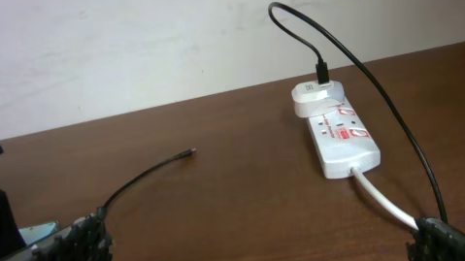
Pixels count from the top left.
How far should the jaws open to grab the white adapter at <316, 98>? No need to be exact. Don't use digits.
five centimetres

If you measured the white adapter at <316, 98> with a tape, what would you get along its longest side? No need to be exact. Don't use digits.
seven centimetres

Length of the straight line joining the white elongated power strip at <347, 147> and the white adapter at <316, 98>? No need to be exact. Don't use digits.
nine centimetres

